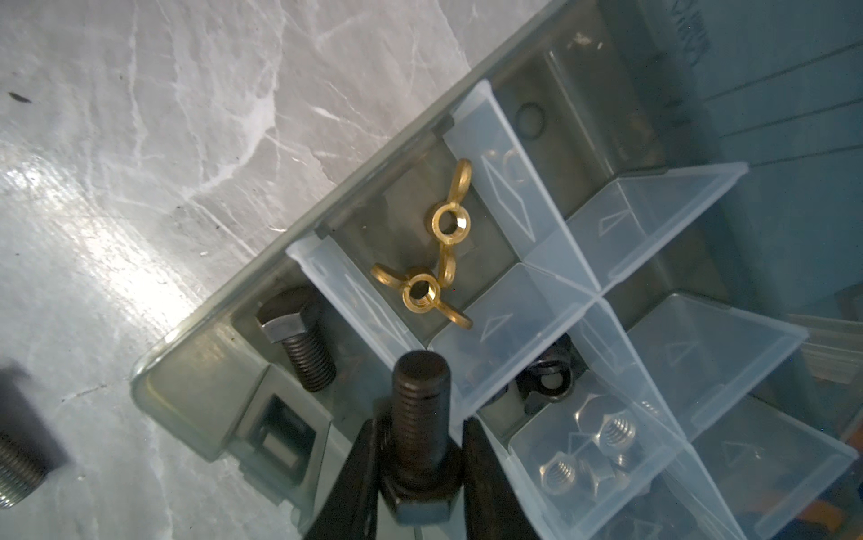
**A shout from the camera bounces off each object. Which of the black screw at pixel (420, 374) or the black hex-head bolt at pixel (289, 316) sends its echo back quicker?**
The black screw

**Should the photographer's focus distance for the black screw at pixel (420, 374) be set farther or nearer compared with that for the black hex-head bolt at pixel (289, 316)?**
Nearer

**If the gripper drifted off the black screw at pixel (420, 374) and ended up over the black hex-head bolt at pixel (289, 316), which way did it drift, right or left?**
Left

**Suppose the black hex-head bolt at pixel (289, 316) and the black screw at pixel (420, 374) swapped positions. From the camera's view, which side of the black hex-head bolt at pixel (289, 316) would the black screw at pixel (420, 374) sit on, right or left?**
Left

